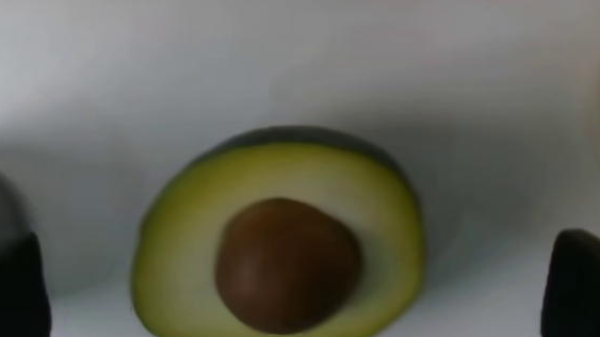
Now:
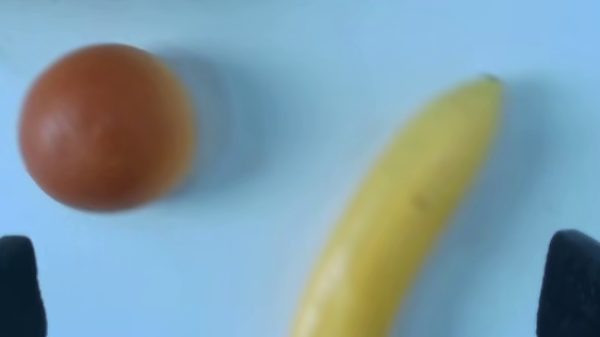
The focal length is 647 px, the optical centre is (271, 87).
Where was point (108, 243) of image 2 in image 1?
out of view
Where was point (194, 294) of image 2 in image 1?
out of view
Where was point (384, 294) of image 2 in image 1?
out of view
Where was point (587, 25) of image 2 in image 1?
out of view
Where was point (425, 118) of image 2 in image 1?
out of view
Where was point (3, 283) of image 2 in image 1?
on the gripper
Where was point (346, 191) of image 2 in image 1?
out of view
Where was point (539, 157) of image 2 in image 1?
out of view
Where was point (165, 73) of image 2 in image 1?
out of view
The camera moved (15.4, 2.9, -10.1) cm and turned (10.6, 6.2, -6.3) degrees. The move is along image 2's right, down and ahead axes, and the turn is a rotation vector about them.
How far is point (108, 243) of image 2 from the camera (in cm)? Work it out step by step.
Same point in image 1: out of view, so can't triangulate
Depth by eye ≈ 29.4 cm
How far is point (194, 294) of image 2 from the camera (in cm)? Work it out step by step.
Same point in image 1: out of view, so can't triangulate
Depth by eye ≈ 28.8 cm
